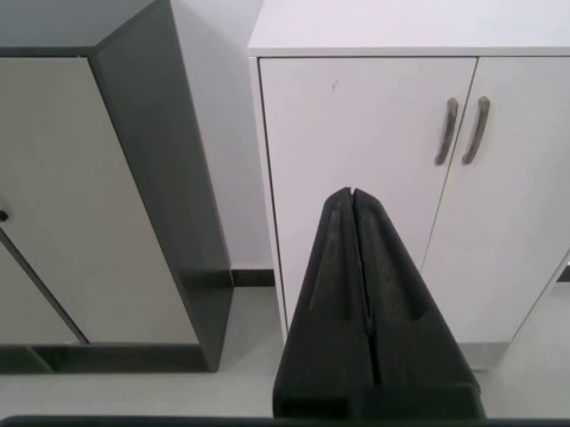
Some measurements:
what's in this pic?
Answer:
A dark gripper is pointed toward a white two-door cabinet, with a grey cabinet with pale fronts off to the left.
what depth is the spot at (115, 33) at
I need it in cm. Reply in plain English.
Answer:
48.9 centimetres, roughly.
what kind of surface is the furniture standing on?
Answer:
A pale, light grey floor.
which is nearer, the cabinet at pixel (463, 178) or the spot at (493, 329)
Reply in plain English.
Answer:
Going with the cabinet at pixel (463, 178).
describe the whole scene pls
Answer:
A white cabinet with two closed doors and curved metal handles stands against a pale wall. To its left is a grey cabinet with light-coloured fronts, also closed, and there's a gap between the two. The black gripper fingers come up from the bottom of the frame, pressed together and not holding anything visible.
